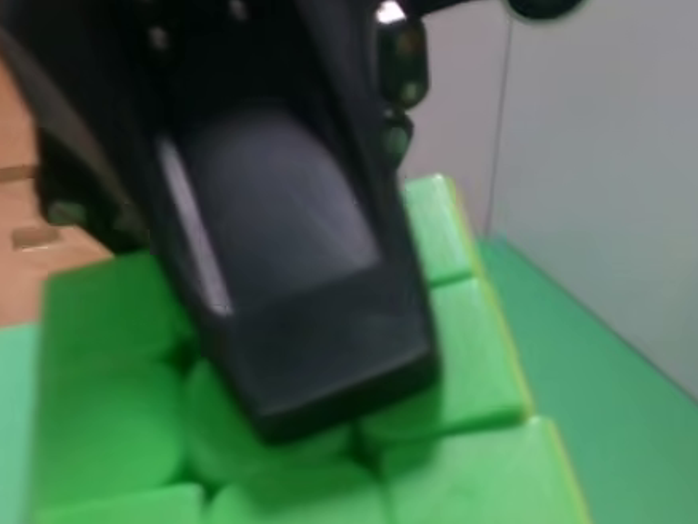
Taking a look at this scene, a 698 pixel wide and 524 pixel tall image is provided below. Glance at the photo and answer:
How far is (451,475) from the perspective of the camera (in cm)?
12.8

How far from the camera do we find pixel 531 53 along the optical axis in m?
0.753

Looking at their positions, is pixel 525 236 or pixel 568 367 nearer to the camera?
pixel 568 367

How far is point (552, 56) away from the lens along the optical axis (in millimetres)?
731

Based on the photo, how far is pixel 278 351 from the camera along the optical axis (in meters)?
0.129

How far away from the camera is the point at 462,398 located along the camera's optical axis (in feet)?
0.440

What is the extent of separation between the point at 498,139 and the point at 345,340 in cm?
71.9

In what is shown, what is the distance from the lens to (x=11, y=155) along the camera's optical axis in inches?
107.74

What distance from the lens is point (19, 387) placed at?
2.182 ft

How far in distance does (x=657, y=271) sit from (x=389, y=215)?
22.51 inches

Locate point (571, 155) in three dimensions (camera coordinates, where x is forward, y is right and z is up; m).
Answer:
(0.733, 0.166, 0.080)

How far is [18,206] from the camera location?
96.56 inches

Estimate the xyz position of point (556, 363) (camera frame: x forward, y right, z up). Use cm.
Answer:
(68.6, 14.6, -7.2)

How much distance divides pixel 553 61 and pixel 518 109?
0.064 m

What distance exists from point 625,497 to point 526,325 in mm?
182

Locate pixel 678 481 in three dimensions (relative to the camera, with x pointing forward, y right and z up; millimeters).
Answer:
(588, 196, -132)

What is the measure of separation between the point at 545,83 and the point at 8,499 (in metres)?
0.482

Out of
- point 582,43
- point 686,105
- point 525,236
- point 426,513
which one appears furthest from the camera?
point 525,236

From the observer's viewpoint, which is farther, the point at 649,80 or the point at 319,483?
the point at 649,80

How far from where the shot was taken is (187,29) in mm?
150

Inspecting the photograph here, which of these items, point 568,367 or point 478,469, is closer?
point 478,469

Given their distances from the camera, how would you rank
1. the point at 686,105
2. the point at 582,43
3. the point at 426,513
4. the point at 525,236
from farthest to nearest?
1. the point at 525,236
2. the point at 582,43
3. the point at 686,105
4. the point at 426,513

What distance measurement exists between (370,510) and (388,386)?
0.054 feet
